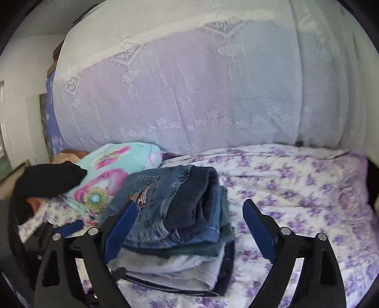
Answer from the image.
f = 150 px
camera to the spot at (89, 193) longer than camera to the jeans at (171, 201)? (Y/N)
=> Y
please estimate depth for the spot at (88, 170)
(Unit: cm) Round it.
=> 52 cm from the camera.
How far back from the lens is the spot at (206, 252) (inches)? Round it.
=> Estimated at 7 in.
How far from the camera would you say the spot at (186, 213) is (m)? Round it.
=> 0.18 m, roughly.
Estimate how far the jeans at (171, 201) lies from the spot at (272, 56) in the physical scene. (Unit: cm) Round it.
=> approx 55 cm
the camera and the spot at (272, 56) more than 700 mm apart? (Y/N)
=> N
